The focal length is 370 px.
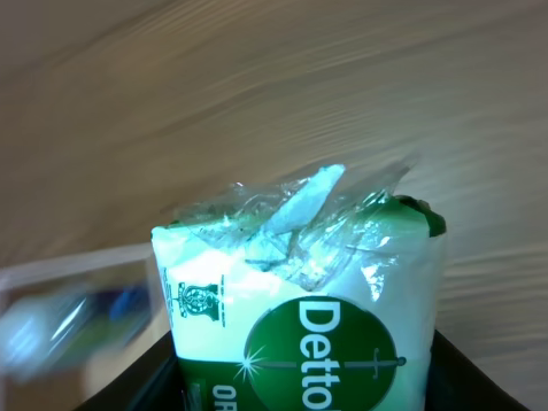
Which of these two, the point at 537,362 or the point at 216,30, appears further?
the point at 216,30

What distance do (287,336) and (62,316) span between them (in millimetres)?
307

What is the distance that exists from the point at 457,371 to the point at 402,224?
0.028m

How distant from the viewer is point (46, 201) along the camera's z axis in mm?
487

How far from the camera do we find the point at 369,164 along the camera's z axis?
0.346 meters

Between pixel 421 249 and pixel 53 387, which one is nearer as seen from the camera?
pixel 421 249

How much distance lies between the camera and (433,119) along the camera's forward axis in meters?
0.331

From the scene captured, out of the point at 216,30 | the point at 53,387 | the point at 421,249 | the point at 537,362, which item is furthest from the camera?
the point at 216,30

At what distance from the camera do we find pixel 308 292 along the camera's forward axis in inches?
2.52

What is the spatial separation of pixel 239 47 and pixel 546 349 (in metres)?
0.410

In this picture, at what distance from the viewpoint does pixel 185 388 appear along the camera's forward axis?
0.072 metres

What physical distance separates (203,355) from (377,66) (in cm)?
35.1

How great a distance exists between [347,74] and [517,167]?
179 mm

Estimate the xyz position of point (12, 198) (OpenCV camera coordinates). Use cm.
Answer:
(-33.9, -1.0, 51.0)

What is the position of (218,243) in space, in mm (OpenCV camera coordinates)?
(-10, 7, 67)

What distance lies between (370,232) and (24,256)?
53.6 cm

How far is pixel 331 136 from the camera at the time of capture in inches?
14.32

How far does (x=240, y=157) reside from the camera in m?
0.397

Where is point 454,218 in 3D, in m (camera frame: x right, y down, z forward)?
(0.157, 0.011, 0.311)

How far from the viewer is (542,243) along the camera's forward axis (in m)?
0.284

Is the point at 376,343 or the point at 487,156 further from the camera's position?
the point at 487,156

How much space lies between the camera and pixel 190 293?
0.069m

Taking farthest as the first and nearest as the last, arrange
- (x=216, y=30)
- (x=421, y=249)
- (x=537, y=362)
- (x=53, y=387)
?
(x=216, y=30)
(x=53, y=387)
(x=537, y=362)
(x=421, y=249)
